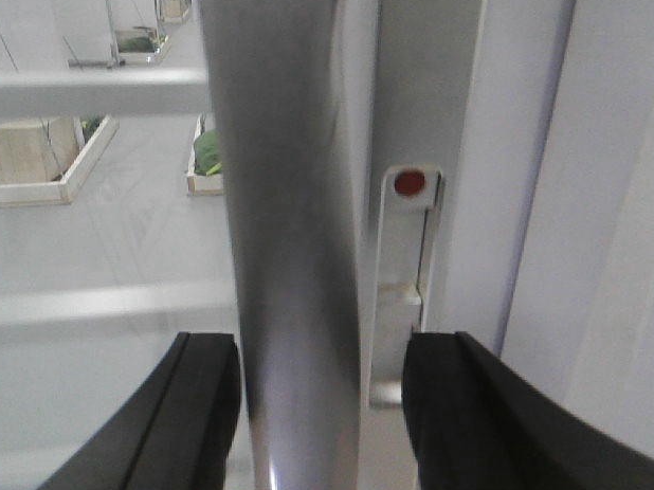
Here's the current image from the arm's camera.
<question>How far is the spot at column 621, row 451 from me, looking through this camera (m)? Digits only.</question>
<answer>0.074</answer>
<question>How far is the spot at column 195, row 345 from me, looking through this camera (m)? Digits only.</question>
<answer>0.105</answer>
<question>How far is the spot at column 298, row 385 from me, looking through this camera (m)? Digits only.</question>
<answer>0.109</answer>
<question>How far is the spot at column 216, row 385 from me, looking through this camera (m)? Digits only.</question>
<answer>0.093</answer>
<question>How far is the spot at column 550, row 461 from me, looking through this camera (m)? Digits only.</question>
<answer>0.071</answer>
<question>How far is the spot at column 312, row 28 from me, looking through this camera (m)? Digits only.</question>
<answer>0.081</answer>
